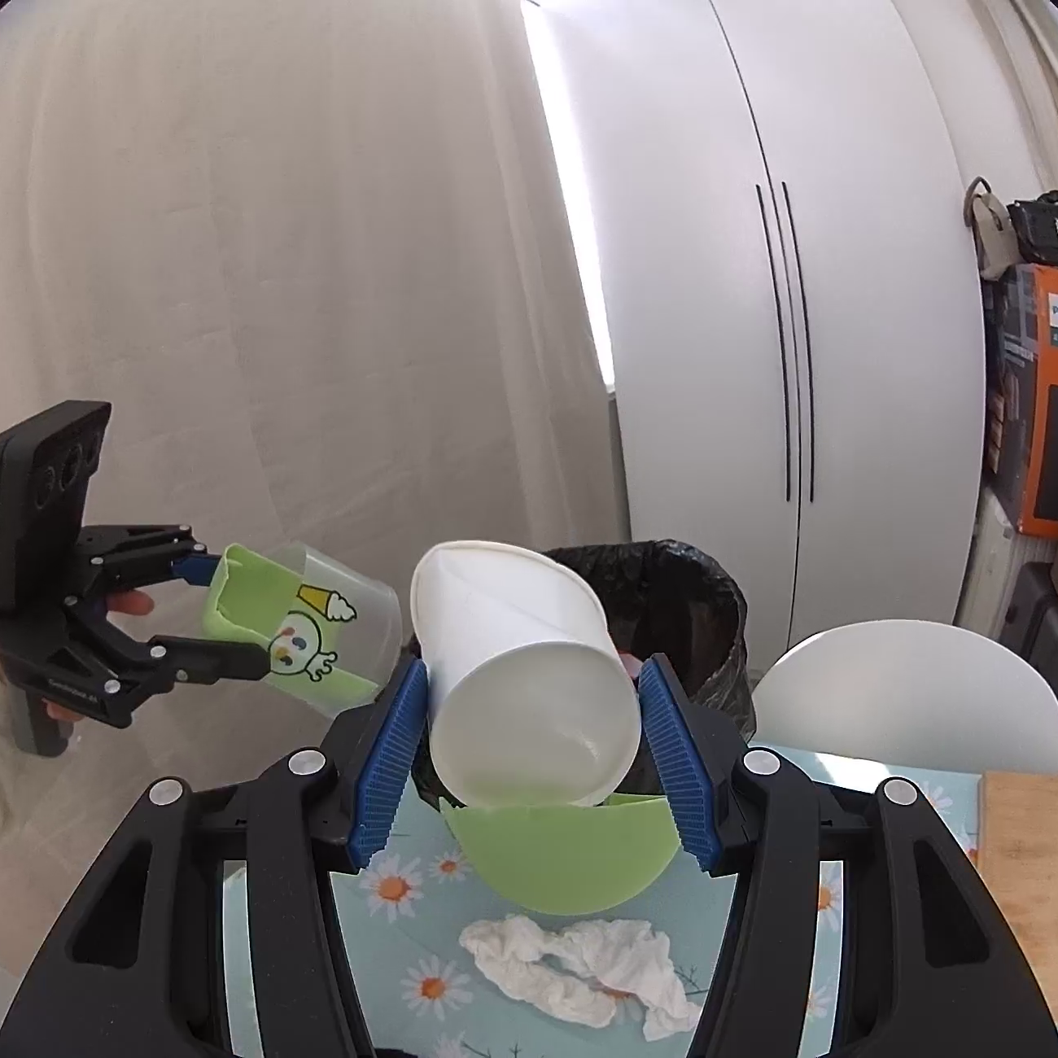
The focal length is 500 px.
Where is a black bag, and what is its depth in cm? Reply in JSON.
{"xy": [671, 601], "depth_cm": 40.3}
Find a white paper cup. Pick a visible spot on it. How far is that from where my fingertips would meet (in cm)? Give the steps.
Where the fingertips would meet: at (530, 679), depth ≈ 12.9 cm
White paper cup: at (535, 718), depth ≈ 11.1 cm
Ahead = object depth - fingertip depth = 11.1 - 12.9 = -1.8 cm
Right of the fingertips ≈ 0.1 cm
Down from the fingertips ≈ 0.4 cm
Total distance = √(ahead² + right² + down²) = √((-1.8)² + 0.1² + 0.4²) = 1.8 cm
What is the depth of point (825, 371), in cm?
96.8
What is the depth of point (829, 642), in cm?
44.4
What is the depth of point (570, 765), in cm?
11.5
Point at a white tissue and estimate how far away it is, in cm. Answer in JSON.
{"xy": [620, 956], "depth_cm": 24.8}
